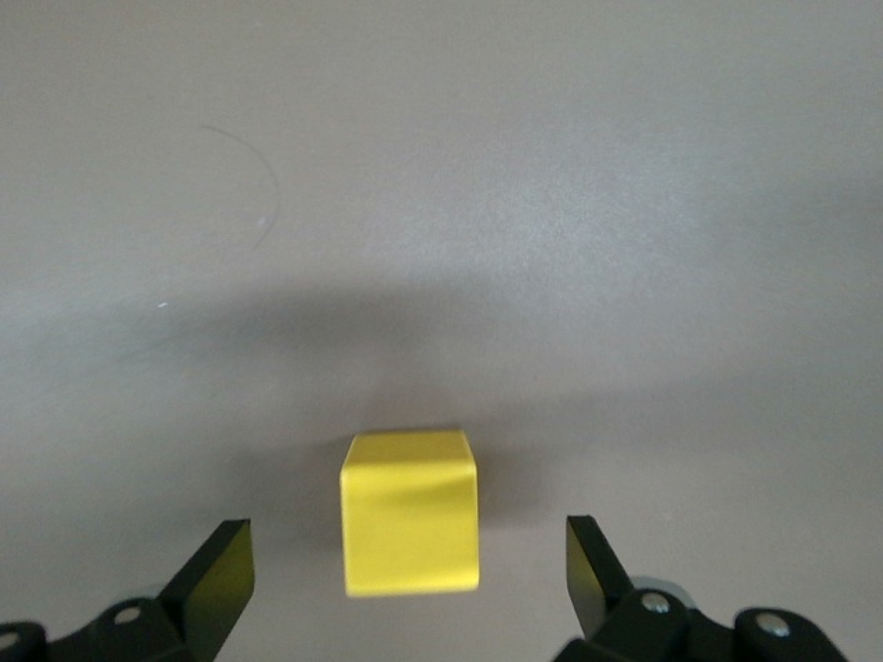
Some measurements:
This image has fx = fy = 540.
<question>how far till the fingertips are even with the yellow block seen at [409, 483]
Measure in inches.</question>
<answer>1.2 in</answer>
